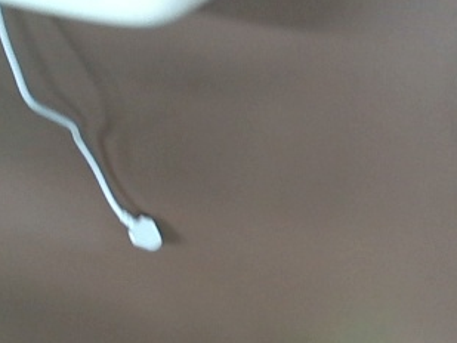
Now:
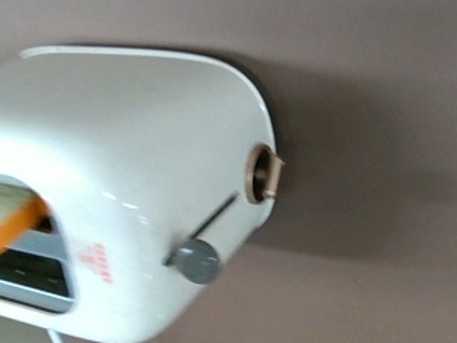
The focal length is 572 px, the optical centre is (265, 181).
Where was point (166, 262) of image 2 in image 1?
out of view
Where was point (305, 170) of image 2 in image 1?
out of view
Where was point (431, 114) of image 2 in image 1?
out of view
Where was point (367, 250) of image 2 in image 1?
[314, 20]
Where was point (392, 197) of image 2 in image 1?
out of view
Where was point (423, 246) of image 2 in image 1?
[360, 16]
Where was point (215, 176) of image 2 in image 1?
out of view
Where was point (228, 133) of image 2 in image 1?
out of view
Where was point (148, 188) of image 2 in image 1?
out of view
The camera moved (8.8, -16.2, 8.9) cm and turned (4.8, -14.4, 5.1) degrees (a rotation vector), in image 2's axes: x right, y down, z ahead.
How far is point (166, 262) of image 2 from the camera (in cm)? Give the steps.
Same point in image 1: out of view, so can't triangulate
Depth by eye ≈ 28.5 cm
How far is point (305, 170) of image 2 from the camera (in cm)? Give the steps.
Same point in image 1: out of view, so can't triangulate
Depth by eye ≈ 40.3 cm
